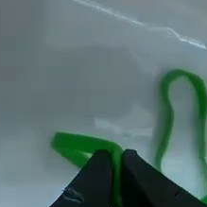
- What's the camera's distance to pixel x=188, y=23? Report lengths in m. Roughly is fine.
= 0.14
- Guess how far pixel x=13, y=180 is from the lens. Report lengths in m. Roughly is fine.
= 0.13
- Can you tell how far pixel x=62, y=13 is from the camera? Report lengths in m. Roughly is fine.
= 0.12
- What distance is there between pixel x=116, y=148 and pixel x=82, y=125? Report lengths in m. Roughly is fine.
= 0.02
- Does pixel x=126, y=191 appear deeper in the image than pixel x=116, y=148?
= no
- How far does the camera sit from pixel x=82, y=125? Report lengths in m. Roughly is fine.
= 0.13
- Give me the depth of pixel x=150, y=62. Report lengths in m. Roughly is fine.
= 0.14
